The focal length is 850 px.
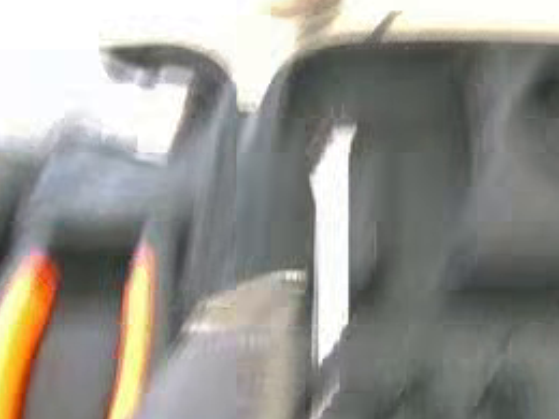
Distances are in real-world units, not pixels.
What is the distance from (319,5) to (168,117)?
0.219 ft

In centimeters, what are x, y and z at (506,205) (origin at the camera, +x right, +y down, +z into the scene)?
(6.0, -0.1, 22.2)

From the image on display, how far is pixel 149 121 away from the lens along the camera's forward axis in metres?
0.25

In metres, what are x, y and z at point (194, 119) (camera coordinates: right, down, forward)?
(-0.024, -0.026, 0.252)

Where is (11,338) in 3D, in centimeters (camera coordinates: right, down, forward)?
(-6.4, 3.1, 21.2)

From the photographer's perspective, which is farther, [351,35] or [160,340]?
[351,35]

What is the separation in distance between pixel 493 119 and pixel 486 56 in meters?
0.03

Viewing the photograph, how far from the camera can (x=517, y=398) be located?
0.19 metres

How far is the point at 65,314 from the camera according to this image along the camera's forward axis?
221 millimetres

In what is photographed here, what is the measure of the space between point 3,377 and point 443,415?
0.339 ft

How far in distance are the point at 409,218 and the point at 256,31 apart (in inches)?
3.56

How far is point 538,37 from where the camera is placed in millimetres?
257

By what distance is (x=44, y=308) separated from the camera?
222 mm

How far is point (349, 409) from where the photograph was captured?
18.9 centimetres

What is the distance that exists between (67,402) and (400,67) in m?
0.13

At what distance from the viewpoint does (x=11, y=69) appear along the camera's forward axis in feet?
0.90

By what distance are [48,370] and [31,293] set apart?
0.069 ft

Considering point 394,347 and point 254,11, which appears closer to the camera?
point 394,347

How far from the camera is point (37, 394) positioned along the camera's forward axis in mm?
210

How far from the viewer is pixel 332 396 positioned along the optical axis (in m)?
0.19

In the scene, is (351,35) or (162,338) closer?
(162,338)
